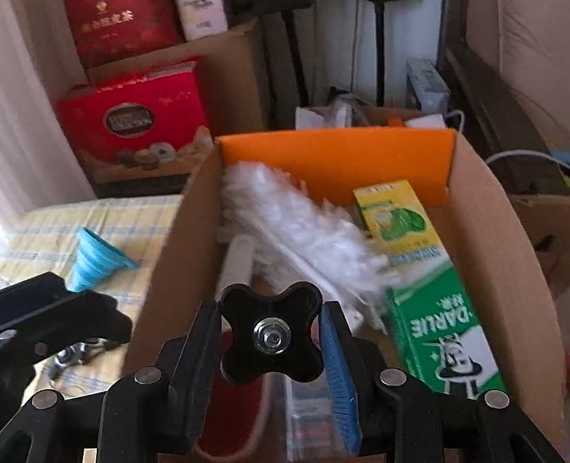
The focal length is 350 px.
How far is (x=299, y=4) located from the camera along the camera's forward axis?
654mm

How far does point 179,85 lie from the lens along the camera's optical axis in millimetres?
590

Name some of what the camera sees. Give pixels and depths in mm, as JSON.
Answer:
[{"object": "orange box", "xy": [335, 149], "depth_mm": 325}]

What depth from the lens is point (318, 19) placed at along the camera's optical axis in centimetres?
86.3

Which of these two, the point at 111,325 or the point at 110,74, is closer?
the point at 111,325

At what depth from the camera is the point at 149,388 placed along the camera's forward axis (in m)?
0.072

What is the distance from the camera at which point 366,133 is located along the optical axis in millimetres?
313

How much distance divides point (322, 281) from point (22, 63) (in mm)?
593

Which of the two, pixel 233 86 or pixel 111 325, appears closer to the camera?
pixel 111 325

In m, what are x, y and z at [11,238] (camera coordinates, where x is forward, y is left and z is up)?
(0.415, 0.412, -0.014)

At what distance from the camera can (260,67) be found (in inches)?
30.14

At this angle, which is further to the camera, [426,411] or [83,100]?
[83,100]

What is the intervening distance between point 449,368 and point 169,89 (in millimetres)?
619

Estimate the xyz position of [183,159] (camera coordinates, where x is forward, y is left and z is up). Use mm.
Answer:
(719, 215, 154)

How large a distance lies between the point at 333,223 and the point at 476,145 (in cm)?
47.8

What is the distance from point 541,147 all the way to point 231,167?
48.7 centimetres

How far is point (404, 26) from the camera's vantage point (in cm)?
88.0

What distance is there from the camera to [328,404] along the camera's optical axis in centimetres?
21.3
